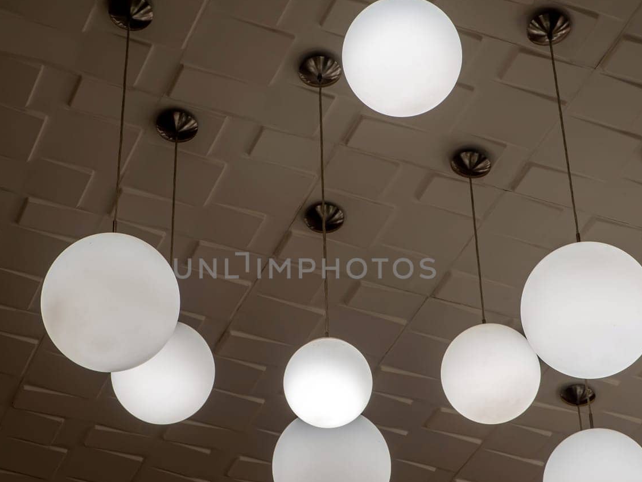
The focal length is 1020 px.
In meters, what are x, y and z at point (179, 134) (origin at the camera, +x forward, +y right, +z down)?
(3.05, -0.42, -0.32)

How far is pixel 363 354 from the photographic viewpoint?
3686mm

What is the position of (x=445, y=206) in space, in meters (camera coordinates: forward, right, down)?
(3.27, 0.40, -0.11)

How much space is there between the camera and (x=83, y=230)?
3.29 metres

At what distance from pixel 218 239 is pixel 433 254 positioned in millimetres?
711

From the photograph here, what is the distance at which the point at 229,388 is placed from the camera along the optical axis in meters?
3.79

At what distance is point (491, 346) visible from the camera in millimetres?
2242

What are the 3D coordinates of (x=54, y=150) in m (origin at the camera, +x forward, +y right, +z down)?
(3.08, -0.80, -0.27)

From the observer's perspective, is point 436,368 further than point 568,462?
Yes

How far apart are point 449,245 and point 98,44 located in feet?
4.23

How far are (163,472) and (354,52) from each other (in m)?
2.50

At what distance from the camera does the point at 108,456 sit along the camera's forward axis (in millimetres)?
3986

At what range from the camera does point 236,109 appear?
3024 millimetres

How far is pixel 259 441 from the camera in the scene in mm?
3971

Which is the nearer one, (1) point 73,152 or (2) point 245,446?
(1) point 73,152

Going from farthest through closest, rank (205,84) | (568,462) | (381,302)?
(381,302), (205,84), (568,462)

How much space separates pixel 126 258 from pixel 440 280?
1.72 meters

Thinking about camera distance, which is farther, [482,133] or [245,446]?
[245,446]

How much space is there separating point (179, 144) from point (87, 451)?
4.90 ft

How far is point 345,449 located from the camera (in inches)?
83.6

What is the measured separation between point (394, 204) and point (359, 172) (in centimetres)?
17

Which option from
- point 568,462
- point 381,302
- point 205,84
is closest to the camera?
point 568,462

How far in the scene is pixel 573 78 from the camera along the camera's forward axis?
9.70ft
